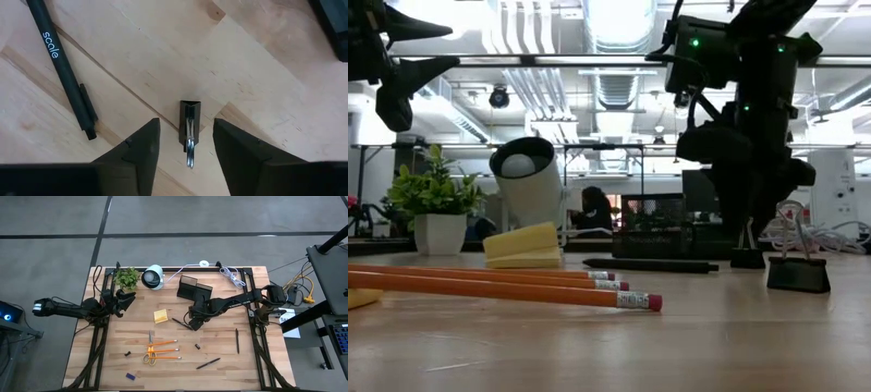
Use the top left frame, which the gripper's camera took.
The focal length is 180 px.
Camera distance of the black pen at (60, 66)?
=> 5 inches
how much sideways and how much vertical for the gripper to target the black pen at (60, 66)
(A) right: 4 inches, then up: 1 inch (B) left: 4 inches, then down: 1 inch (C) right: 4 inches, then down: 1 inch (D) left: 4 inches, then up: 1 inch
=> (D) left: 4 inches, then up: 1 inch
